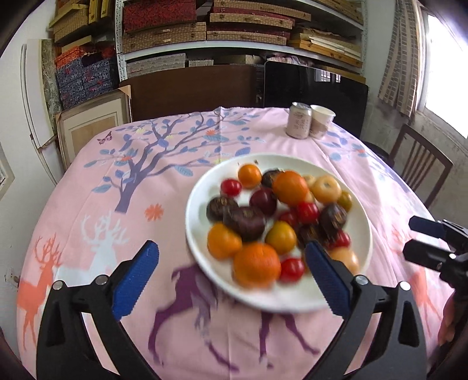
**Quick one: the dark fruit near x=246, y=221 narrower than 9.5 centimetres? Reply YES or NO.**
YES

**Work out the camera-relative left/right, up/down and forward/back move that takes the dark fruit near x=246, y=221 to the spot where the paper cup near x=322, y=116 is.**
right 22.9 centimetres, up 23.2 centimetres and forward 22.7 centimetres

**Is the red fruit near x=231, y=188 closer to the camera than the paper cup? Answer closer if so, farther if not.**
closer

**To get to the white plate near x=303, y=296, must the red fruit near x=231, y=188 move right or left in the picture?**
right

